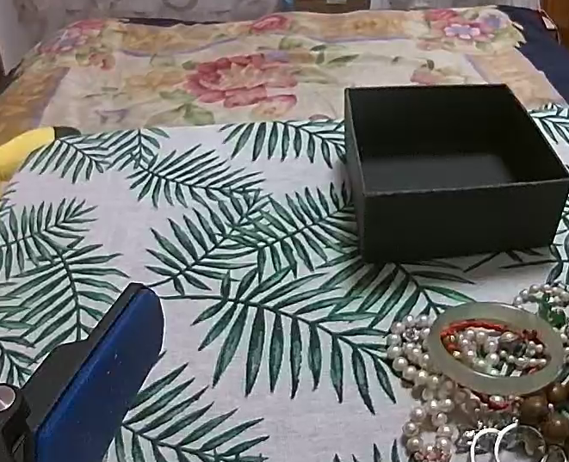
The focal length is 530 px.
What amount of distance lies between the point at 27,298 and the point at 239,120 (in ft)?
2.52

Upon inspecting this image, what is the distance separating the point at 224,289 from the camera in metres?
0.32

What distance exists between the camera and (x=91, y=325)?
302mm

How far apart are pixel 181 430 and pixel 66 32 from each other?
4.655 ft

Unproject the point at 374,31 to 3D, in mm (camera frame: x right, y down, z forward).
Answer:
(239, -545, 1363)

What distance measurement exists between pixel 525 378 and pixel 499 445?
0.115ft

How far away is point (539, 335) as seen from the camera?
0.846 feet

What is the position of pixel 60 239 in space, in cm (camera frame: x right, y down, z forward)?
(-16.1, 1.1, 35.9)

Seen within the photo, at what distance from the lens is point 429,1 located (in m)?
2.02

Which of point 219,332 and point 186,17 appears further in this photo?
point 186,17

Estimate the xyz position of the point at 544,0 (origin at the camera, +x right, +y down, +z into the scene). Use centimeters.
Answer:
(116.1, -102.3, 201.5)

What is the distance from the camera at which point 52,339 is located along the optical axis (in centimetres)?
29.5

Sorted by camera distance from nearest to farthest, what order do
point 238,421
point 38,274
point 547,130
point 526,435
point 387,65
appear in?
point 526,435 < point 238,421 < point 38,274 < point 547,130 < point 387,65

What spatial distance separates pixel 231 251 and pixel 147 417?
12.6cm

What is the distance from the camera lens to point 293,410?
0.26 metres

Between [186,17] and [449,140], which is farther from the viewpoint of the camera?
[186,17]

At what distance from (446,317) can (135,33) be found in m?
1.38

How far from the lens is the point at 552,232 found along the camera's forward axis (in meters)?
0.31

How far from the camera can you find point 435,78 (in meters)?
1.14

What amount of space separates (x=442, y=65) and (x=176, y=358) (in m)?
1.11

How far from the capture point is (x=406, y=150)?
400 mm

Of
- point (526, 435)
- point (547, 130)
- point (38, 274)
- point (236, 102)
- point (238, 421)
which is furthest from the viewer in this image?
point (236, 102)
